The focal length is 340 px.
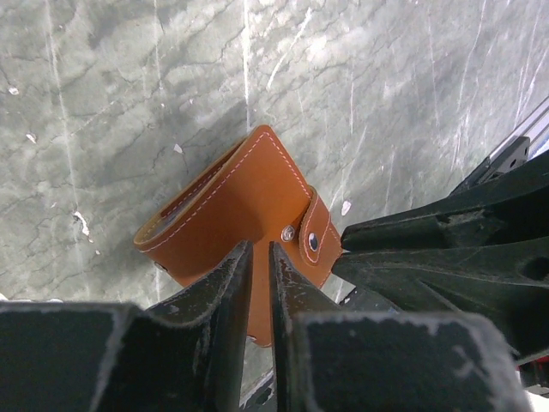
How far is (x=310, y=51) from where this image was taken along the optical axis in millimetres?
174

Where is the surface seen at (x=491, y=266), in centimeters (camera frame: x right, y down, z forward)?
(7.6, 2.0, 11.6)

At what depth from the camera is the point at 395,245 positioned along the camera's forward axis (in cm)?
16.3

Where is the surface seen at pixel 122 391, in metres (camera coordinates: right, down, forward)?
(-0.017, 0.020, 0.036)

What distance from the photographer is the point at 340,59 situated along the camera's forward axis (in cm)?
18.9

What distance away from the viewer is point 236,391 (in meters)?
0.107

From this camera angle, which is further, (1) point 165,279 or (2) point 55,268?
(1) point 165,279

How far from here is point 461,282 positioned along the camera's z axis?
0.433ft

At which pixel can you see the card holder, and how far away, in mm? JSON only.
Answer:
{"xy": [244, 193], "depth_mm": 147}

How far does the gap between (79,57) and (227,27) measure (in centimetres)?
6.1

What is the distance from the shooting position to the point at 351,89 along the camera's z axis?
0.660 ft

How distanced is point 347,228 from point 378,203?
91mm

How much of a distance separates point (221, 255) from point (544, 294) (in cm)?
12.6

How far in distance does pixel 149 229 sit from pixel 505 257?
0.446 ft

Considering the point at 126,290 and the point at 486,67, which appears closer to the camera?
the point at 126,290

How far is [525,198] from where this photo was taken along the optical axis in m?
0.125

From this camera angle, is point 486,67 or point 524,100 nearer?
point 486,67

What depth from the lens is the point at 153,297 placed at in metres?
0.158
